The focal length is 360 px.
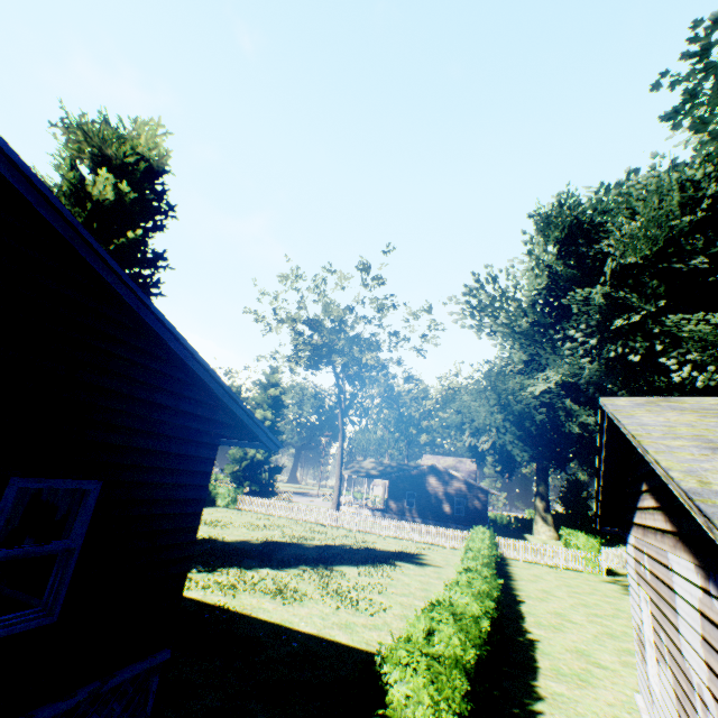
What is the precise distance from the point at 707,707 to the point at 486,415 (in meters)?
40.3

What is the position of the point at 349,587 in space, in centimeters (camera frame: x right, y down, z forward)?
(-38, 901, 1416)

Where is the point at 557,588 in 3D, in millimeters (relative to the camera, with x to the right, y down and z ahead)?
(10256, 11883, 18594)

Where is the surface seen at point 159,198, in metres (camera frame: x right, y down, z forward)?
(-10.22, -8.26, 18.42)

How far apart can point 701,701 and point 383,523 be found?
2698 cm

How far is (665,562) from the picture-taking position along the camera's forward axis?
5.12m

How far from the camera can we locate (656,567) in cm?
570

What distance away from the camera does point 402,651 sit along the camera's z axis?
16.9 ft

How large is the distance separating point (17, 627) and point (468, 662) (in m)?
6.03

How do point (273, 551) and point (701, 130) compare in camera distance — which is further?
point (273, 551)

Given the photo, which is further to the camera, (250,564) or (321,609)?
(250,564)

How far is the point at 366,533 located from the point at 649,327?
25.0m

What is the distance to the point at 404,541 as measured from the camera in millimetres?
27812

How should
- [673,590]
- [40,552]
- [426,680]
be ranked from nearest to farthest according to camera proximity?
[40,552], [426,680], [673,590]

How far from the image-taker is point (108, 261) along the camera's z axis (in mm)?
4234

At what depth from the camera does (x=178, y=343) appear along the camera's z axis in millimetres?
5305

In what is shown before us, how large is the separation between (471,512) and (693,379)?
2868cm

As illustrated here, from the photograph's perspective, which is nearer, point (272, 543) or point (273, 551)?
point (273, 551)

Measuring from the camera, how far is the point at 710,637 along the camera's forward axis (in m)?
3.54

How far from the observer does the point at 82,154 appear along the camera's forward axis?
55.2 feet

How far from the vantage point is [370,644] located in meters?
9.42

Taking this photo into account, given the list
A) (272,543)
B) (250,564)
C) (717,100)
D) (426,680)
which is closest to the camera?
(426,680)

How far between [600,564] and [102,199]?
1401 inches
